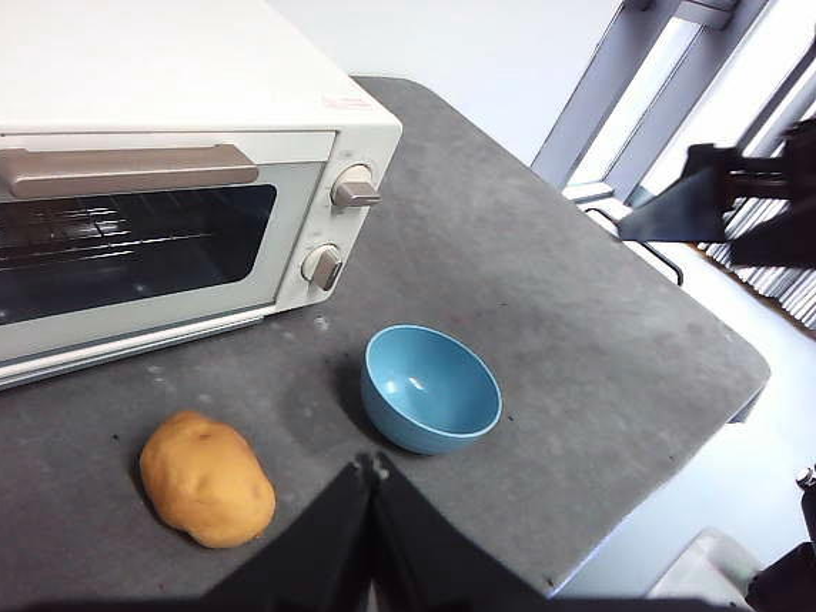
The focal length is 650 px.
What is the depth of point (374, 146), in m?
0.467
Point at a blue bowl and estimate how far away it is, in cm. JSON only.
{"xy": [431, 393], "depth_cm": 56.5}
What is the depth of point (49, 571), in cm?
36.3
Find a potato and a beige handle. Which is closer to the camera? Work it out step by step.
Potato: at (208, 488), depth ~ 37.6 cm
Beige handle: at (79, 171), depth ~ 31.0 cm
Depths: 31.0 < 37.6
Closer to the camera: beige handle
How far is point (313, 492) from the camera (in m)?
0.465
